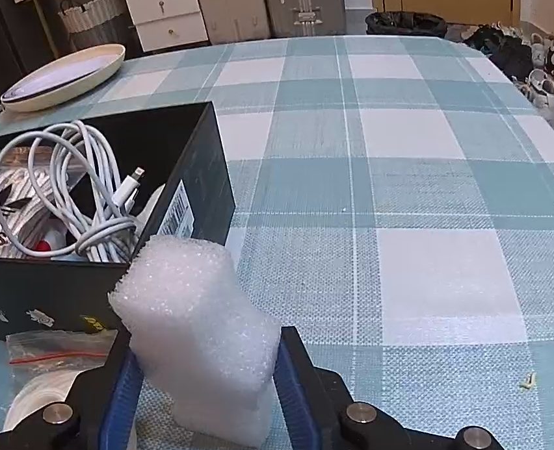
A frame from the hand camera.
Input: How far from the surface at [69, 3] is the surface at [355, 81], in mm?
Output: 2168 mm.
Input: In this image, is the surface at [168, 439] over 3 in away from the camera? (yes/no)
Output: Yes.
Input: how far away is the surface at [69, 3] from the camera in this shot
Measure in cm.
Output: 178 cm.
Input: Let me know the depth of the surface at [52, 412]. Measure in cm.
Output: 7 cm.
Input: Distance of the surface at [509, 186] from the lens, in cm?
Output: 24 cm.
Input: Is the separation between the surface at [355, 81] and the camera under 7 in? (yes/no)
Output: No.
